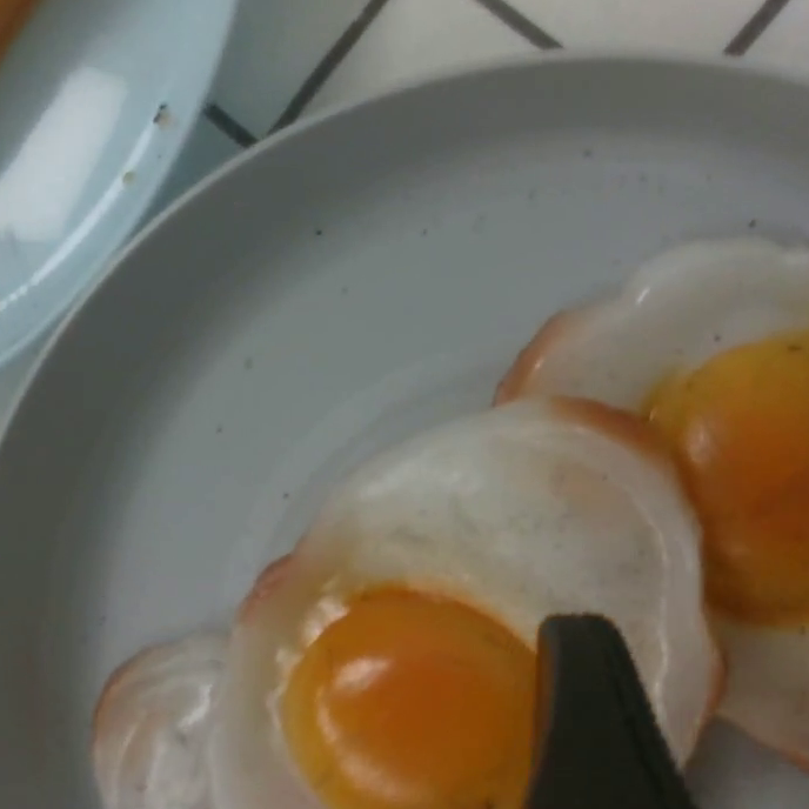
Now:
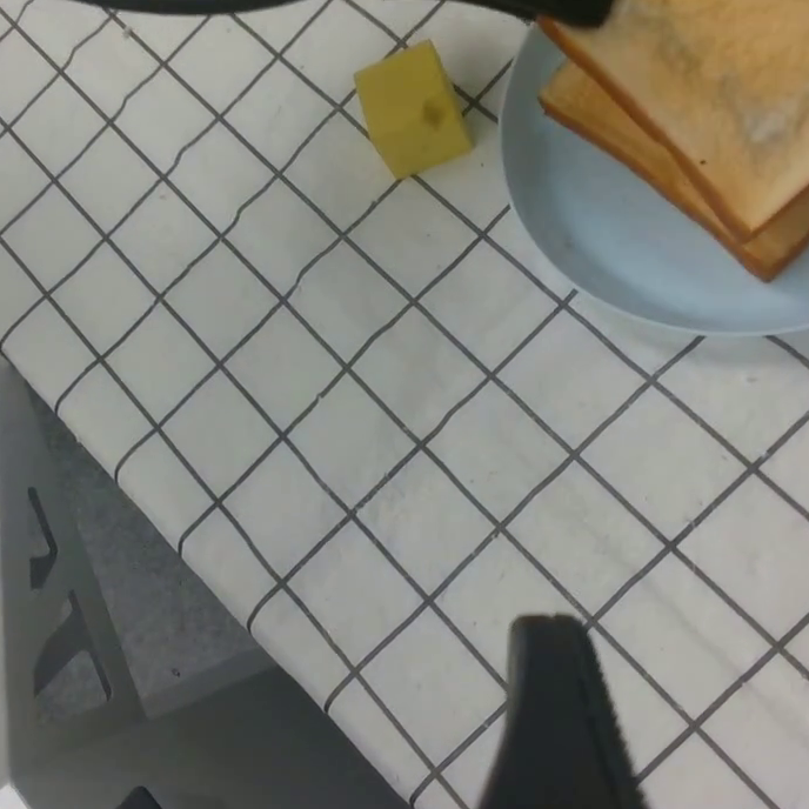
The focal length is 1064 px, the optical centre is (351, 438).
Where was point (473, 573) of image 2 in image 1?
out of view
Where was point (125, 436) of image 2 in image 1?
out of view
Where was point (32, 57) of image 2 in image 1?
out of view
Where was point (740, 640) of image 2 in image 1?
out of view
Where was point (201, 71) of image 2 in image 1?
out of view
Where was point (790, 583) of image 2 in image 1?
out of view
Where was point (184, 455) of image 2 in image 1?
out of view
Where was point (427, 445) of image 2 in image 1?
out of view
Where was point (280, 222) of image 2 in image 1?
out of view
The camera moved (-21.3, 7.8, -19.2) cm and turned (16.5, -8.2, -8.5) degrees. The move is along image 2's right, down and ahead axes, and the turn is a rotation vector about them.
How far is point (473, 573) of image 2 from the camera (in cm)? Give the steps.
Match in image 1: out of view, so can't triangulate
Depth: about 40.5 cm
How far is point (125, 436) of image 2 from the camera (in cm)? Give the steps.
Match in image 1: out of view, so can't triangulate
Depth: about 47.8 cm
